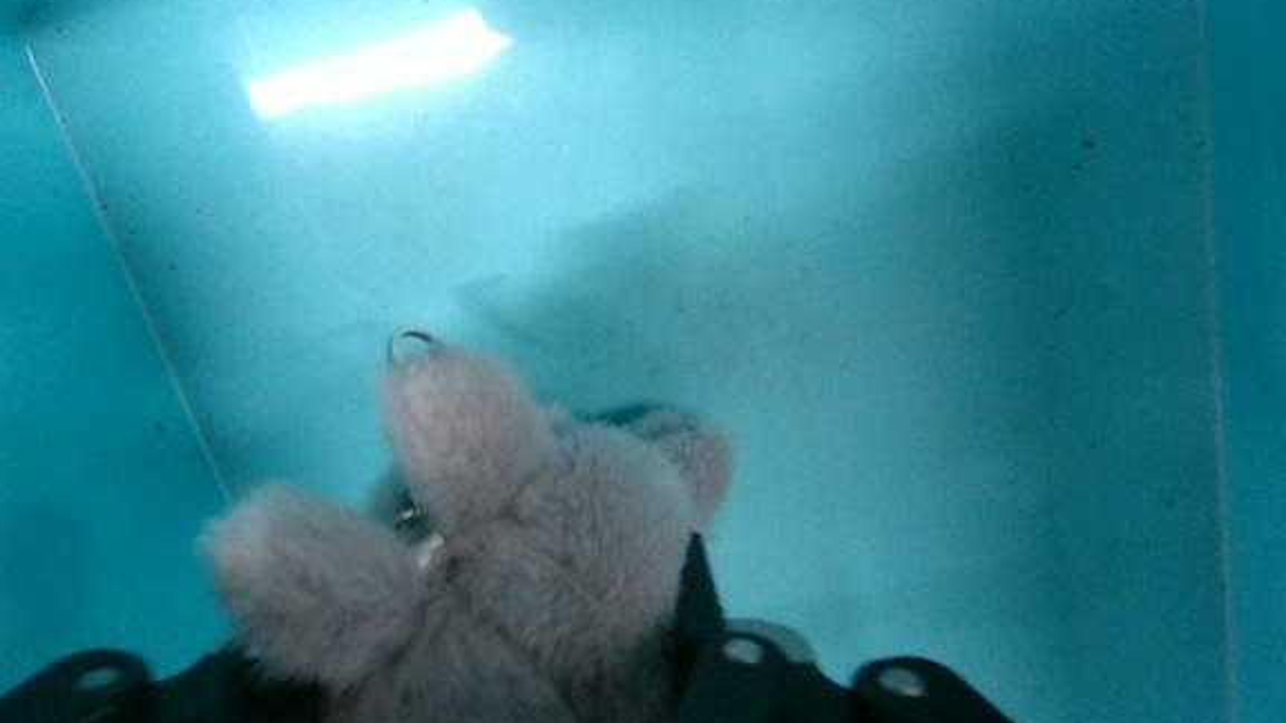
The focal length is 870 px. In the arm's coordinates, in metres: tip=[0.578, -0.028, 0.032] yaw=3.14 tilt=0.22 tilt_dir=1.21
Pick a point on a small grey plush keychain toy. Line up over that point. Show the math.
Small grey plush keychain toy: at (494, 563)
Going straight down, the gripper lands at: (545, 503)
Offset right in the image ≈ 0.000 m
Offset up in the image ≈ 0.029 m, after correcting for the viewing angle (in raw pixels, the point is below the landing spot)
Image right, in the arm's axes = (cos(yaw), sin(yaw)) = (cos(3.14), sin(3.14)) = (-1.000, 0.002)
Image up, in the arm's axes = (-sin(yaw), cos(yaw)) = (-0.002, -1.000)
Move = offset right * image right + offset up * image up = 0.000 * (-1.000, 0.002) + 0.029 * (-0.002, -1.000) = (0.000, -0.029) m
Target = tip + move = (0.578, -0.028) + (0.000, -0.029) = (0.578, -0.057) m
Length of the move = sqrt(0.000^2 + (-0.029)^2) = 0.029 m
Lined up before the move (within 0.02 m)? 0.029 >= 0.02, so no
